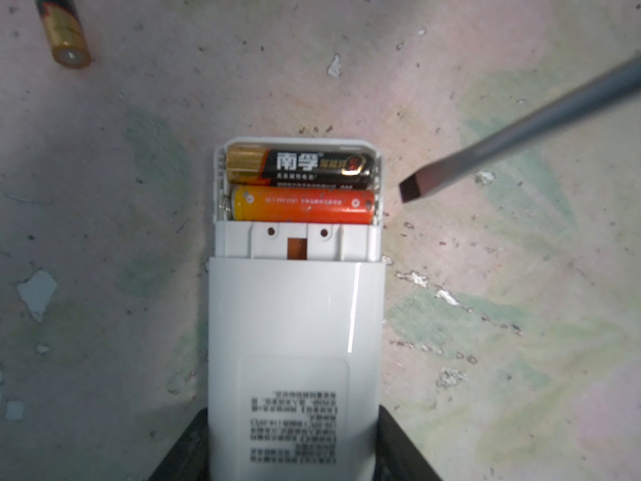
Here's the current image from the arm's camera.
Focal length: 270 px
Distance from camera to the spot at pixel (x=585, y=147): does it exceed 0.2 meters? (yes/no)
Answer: No
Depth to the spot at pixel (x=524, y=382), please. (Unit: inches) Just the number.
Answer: 4.0
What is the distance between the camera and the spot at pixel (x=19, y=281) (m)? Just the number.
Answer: 0.084
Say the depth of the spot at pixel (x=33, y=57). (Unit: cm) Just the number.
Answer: 8.8
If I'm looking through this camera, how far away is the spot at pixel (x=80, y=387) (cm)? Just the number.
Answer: 8.5
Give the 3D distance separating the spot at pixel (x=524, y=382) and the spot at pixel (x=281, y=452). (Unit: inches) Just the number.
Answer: 3.5
